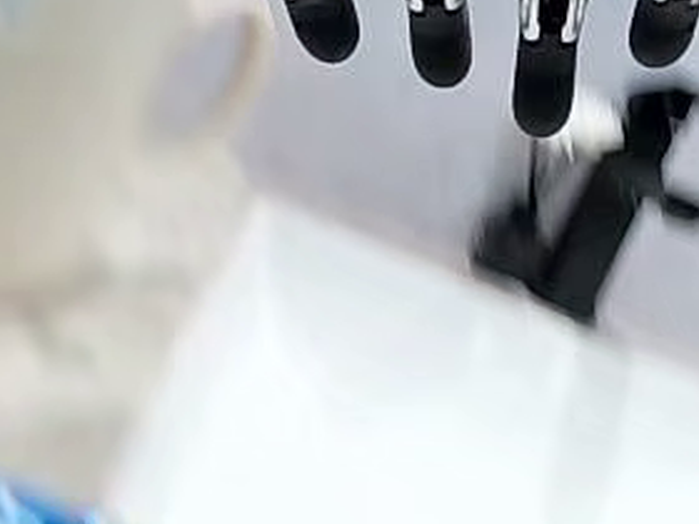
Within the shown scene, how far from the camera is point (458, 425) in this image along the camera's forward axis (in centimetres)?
50.6

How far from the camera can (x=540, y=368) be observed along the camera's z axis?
509mm

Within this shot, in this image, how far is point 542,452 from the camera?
0.512 metres

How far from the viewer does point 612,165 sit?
1.684ft

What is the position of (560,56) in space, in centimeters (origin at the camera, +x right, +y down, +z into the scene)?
(4.5, -4.4, 16.0)

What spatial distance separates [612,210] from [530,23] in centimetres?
39.7

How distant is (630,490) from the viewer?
1.707 ft

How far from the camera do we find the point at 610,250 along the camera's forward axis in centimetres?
53.0

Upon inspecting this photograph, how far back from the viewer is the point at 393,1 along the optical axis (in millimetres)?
557

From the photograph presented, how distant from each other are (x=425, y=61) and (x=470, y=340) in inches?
13.84

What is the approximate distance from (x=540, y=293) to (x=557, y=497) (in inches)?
5.33

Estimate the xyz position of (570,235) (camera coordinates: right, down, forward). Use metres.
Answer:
(0.158, -0.017, 0.541)

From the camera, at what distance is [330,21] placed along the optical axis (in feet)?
0.524

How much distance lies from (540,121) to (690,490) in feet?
1.454

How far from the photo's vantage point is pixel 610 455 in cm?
51.9

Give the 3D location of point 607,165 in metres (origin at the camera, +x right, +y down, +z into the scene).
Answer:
(0.180, -0.066, 0.520)
